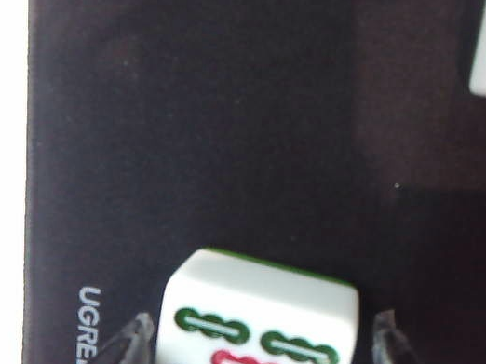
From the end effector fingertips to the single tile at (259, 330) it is 0.004 m.
